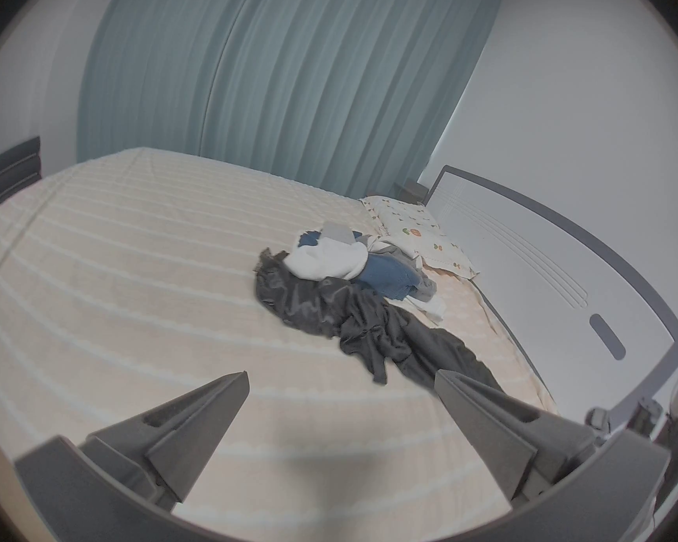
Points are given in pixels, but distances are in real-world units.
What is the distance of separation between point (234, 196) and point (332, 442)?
2.567 feet

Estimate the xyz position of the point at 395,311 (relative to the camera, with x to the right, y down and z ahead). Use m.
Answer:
(0.118, 0.085, 0.415)

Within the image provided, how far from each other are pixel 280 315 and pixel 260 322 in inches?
1.42

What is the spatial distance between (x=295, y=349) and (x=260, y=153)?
4.917 feet

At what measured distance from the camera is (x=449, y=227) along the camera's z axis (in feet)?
3.363

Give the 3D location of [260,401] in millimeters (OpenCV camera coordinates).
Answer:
(-102, 168, 225)

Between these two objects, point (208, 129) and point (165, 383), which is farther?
point (208, 129)

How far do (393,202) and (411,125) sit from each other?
0.724 metres

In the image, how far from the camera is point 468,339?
1.633ft

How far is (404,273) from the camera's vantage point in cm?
48.1

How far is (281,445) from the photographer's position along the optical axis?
7.48 inches

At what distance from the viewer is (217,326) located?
285mm

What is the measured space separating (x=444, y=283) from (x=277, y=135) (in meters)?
1.419

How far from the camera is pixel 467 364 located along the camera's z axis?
29.9 centimetres

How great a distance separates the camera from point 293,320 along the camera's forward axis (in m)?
0.337

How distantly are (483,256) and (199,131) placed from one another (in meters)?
1.945

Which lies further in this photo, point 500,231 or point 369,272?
point 500,231

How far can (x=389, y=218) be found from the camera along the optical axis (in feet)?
2.997

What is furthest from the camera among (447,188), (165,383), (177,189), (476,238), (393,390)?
(447,188)

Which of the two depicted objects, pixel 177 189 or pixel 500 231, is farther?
pixel 500 231

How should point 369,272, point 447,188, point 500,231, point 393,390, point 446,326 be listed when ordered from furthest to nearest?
1. point 447,188
2. point 500,231
3. point 446,326
4. point 369,272
5. point 393,390

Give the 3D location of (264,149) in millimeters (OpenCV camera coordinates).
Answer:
(-537, -882, 1305)

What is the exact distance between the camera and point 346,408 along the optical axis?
25.8 cm
